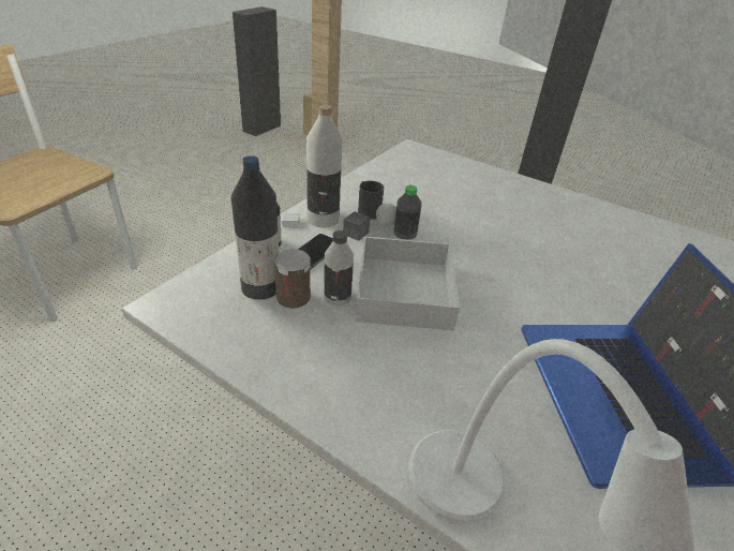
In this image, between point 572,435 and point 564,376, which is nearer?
point 572,435

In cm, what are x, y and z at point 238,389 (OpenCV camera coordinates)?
(-23.0, 20.3, 87.5)

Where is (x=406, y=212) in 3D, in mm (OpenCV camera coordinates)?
(99, -159, 1234)

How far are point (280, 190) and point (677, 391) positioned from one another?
2.188 metres

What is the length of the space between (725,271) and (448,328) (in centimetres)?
78.1

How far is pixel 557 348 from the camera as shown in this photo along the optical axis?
49.1 centimetres

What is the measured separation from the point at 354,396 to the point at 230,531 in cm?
69.4

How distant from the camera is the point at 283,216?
1296 millimetres

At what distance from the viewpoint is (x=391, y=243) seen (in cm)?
117.2

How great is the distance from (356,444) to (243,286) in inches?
17.02

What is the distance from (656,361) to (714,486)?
0.245m

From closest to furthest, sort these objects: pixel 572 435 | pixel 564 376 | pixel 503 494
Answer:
pixel 503 494 < pixel 572 435 < pixel 564 376

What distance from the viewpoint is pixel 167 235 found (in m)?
2.304

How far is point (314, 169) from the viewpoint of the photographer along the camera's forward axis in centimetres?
120.3

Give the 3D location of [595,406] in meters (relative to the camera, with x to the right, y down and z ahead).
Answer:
(0.403, 0.231, 0.889)

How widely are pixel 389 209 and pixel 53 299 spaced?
1.473 meters

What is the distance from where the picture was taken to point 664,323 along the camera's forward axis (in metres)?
0.970

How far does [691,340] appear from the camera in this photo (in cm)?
90.7

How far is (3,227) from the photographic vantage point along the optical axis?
226.1cm

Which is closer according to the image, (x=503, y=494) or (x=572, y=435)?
(x=503, y=494)

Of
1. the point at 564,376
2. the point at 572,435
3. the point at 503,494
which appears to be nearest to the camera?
the point at 503,494

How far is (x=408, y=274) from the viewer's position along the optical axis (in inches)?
45.78
